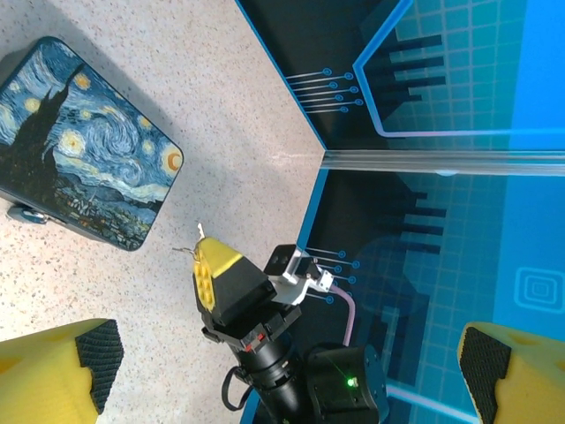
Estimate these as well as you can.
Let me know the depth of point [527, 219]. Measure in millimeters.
667mm.
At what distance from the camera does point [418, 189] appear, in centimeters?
80.0cm.
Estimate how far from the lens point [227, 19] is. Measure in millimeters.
547mm.
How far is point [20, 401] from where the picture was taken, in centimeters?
6.2cm.
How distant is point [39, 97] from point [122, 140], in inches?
3.0in.
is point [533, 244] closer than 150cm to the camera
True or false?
True.
